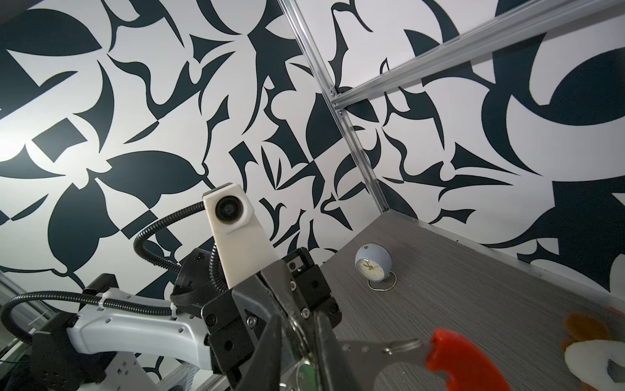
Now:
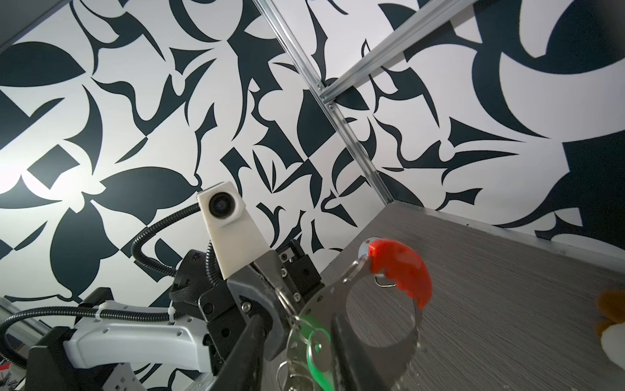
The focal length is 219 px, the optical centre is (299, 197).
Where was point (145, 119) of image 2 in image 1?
[158, 103]
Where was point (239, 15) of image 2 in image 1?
[262, 11]
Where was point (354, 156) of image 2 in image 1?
[357, 163]
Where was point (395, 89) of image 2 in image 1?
[407, 108]
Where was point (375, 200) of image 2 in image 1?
[372, 207]
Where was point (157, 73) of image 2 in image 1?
[174, 58]
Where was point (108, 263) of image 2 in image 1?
[107, 242]
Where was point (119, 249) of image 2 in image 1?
[120, 230]
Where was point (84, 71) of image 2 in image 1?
[100, 47]
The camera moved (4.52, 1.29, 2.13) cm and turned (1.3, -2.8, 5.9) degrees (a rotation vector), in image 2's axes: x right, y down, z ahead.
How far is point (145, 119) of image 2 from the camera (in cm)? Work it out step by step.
Match in image 1: (158, 103)
Lens distortion: small
Without the rotation = (158, 103) rotated by (-1.3, 2.8, -5.9) degrees = (166, 125)
Parallax in x = 166 - 145 = 21 px
Pixels from centre = 166 - 299 = -133 px
Depth = (focal length · move right - pixels from centre · move ahead) / parallax = (219 · 4.52 - (-133) · 2.13) / 21 = (989.88 - (-283.29)) / 21 = 1273.17 / 21 = 60.6 cm
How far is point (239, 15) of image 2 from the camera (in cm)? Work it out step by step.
Match in image 1: (262, 11)
Lens distortion: small, but non-square pixels can throw off triangulation
Estimated depth ≈ 62.1 cm
